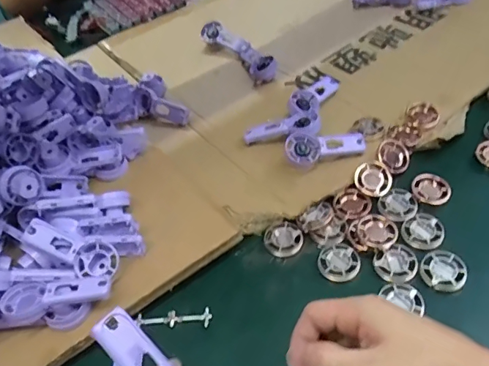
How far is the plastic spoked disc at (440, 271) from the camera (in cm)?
43.8
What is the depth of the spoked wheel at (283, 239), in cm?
49.0
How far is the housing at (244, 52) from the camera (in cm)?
72.4
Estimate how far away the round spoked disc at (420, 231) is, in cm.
47.4
